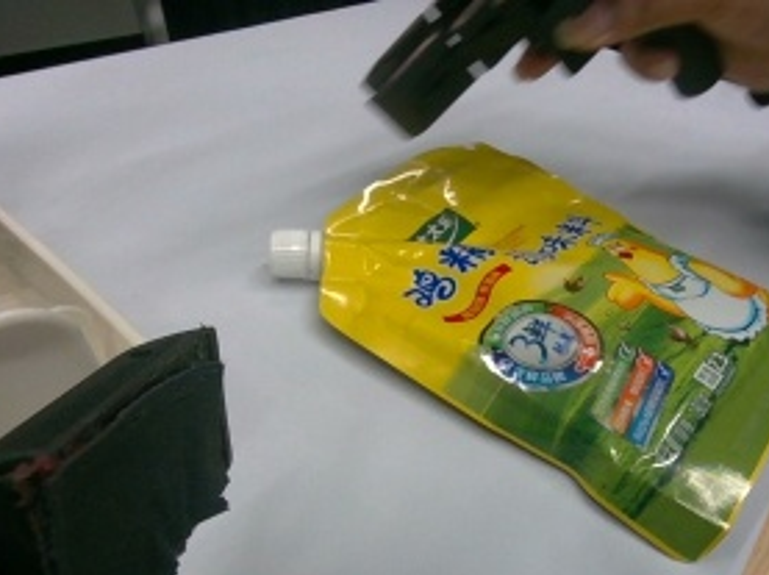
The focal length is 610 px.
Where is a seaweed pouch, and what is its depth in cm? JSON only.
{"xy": [617, 354], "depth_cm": 20.4}
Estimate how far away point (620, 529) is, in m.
0.181
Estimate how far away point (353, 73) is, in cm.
44.5
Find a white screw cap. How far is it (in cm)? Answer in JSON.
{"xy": [298, 243], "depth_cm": 24.3}
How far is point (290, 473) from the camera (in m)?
0.185
